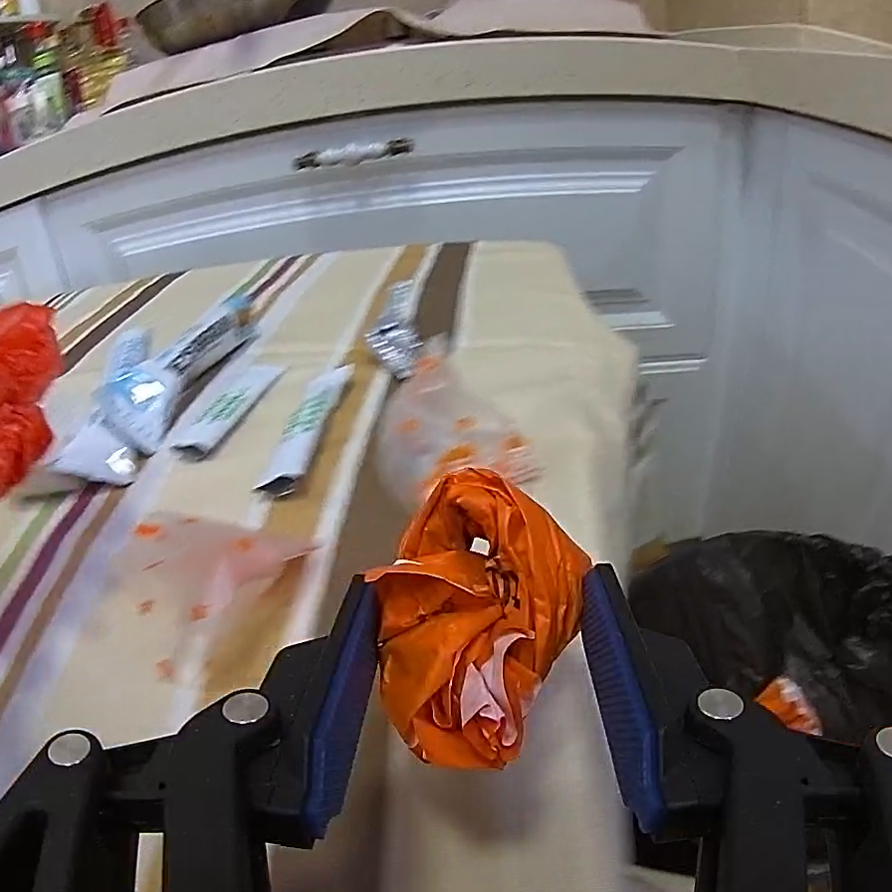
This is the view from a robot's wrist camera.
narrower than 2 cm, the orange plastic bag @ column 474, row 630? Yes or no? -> no
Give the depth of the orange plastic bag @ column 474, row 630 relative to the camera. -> ~4.0 in
